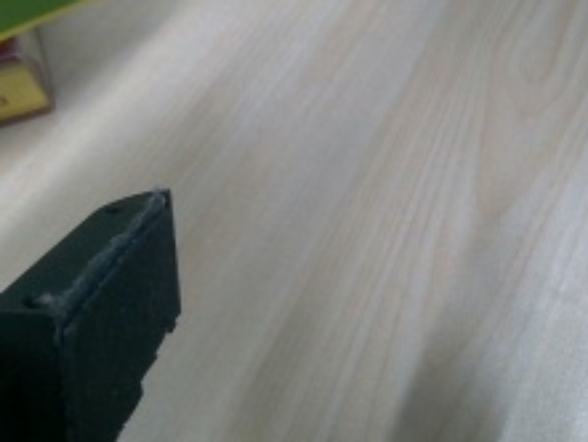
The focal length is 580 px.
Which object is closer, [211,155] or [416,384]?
[416,384]

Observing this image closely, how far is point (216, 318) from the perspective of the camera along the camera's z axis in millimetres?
140

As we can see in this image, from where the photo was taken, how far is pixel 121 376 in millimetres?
79

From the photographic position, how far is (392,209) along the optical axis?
0.151 m

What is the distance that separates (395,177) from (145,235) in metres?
0.087

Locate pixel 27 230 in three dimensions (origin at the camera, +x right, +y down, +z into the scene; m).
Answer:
(-0.066, 0.002, 0.151)

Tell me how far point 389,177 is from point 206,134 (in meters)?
0.052

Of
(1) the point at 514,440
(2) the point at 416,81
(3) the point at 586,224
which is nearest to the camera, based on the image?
(1) the point at 514,440

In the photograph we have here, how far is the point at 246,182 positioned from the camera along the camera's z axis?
156mm

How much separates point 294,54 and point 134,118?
0.165 ft

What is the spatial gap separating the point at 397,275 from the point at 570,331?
0.044m

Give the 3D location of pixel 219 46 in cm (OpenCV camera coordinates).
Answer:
(-2.2, -5.3, 17.6)

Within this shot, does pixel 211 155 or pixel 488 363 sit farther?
pixel 211 155

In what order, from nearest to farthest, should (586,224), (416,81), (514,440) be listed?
(514,440) < (586,224) < (416,81)

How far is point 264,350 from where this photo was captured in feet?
0.447

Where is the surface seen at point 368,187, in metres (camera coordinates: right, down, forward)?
(0.020, -0.009, 0.154)

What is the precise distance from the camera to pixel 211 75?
171mm

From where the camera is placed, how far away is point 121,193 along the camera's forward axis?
0.155 meters

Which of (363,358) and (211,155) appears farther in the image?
(211,155)

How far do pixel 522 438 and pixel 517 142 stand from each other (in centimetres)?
7.9

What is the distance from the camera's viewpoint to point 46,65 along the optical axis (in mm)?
173

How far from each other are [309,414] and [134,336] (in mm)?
60

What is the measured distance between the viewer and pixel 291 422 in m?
0.129
